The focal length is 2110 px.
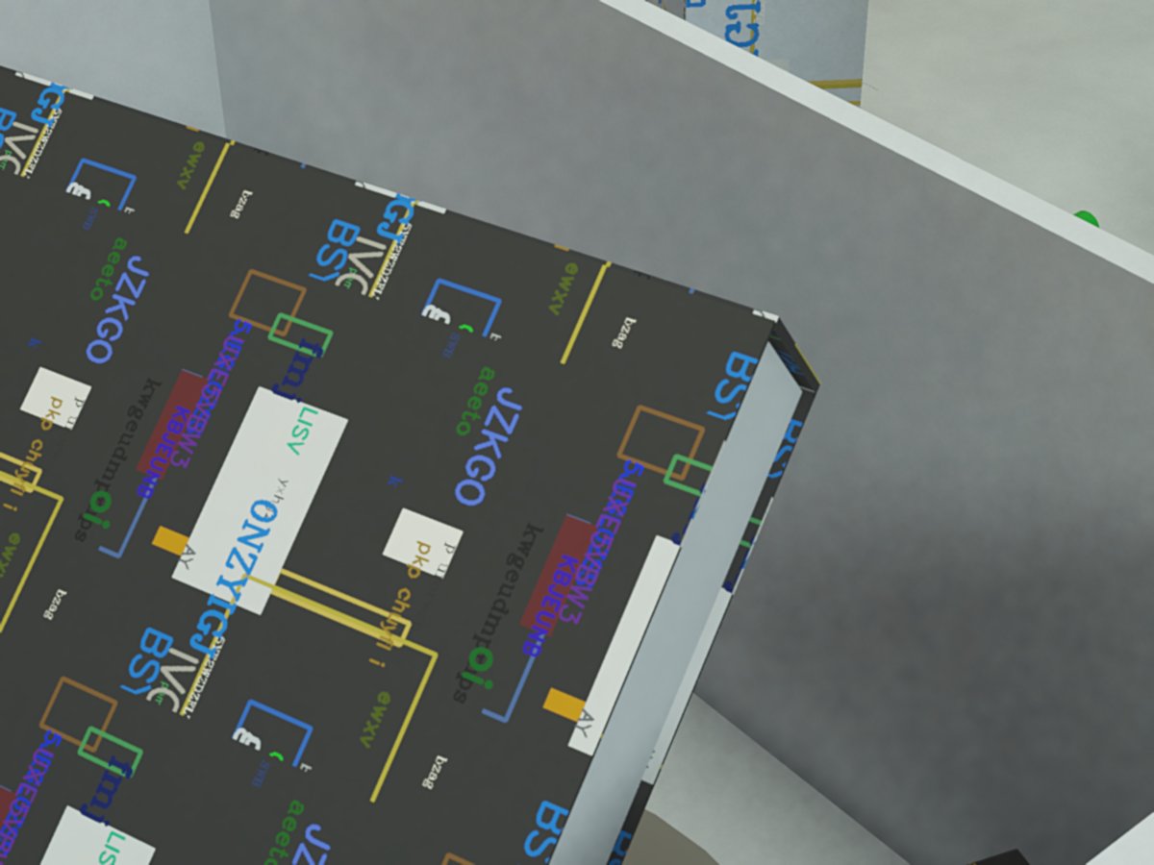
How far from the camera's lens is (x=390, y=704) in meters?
0.301

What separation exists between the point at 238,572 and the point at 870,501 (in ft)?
0.493

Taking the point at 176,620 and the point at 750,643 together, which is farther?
the point at 750,643

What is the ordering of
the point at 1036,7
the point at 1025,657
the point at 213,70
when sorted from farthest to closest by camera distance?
the point at 1036,7, the point at 213,70, the point at 1025,657

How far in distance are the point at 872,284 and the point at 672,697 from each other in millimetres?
106

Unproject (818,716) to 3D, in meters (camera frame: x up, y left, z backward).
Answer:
(-0.062, -0.053, -0.464)

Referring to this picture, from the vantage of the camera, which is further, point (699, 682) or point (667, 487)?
point (699, 682)

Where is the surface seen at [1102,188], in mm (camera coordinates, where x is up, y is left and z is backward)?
(80, -172, -692)

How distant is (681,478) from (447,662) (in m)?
0.042

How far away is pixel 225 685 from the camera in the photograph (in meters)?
0.310

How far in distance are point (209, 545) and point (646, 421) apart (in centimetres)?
7.0

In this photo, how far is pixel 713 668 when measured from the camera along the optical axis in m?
0.490

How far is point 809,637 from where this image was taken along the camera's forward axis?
1.490 ft

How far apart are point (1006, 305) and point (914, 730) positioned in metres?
0.111

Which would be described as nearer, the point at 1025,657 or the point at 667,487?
the point at 667,487

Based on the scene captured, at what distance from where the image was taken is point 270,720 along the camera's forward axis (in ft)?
1.005

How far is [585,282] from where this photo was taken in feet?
1.020

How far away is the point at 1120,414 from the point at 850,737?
12.8cm

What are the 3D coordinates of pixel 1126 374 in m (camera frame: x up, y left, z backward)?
(0.010, -0.091, -0.350)

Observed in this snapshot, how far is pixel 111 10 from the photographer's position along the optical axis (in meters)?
0.536

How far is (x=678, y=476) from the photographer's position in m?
0.298

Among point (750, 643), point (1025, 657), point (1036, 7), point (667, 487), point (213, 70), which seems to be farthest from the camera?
point (1036, 7)

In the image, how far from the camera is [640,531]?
0.976ft
